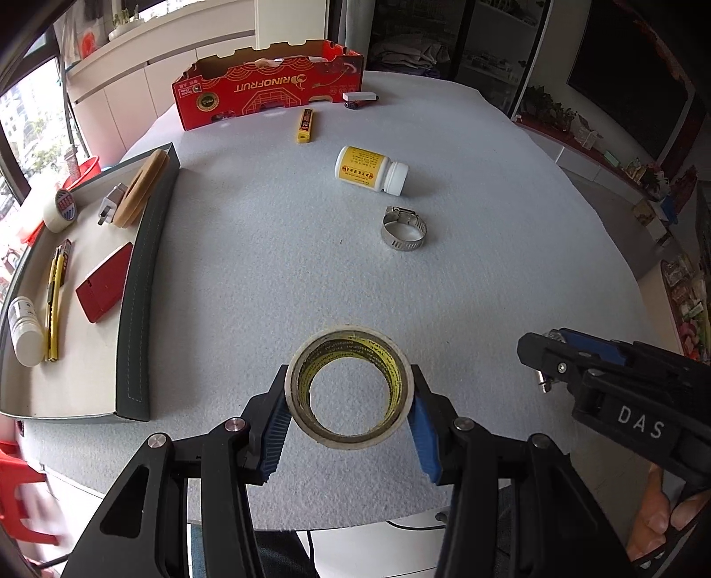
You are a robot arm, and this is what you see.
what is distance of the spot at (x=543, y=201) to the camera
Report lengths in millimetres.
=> That's 273 millimetres.
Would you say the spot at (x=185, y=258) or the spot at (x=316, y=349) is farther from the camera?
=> It would be the spot at (x=185, y=258).
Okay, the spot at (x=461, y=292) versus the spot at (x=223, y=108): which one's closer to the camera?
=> The spot at (x=461, y=292), I think.
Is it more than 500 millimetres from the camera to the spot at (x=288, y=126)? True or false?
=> False.
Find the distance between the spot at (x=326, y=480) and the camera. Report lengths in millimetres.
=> Close to 126 millimetres.
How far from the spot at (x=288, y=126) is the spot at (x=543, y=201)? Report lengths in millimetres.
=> That's roughly 352 millimetres.
